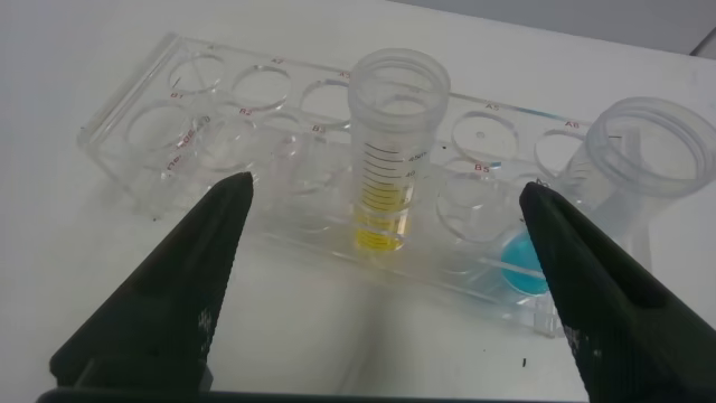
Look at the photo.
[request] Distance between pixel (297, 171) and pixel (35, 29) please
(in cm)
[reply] 29.0 centimetres
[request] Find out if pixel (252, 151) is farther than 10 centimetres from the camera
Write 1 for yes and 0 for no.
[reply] 1
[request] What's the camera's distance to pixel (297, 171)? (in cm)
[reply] 22.0 centimetres
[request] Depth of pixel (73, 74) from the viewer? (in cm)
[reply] 28.4 centimetres
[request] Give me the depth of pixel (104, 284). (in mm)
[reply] 201 millimetres
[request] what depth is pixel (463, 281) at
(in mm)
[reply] 199 millimetres
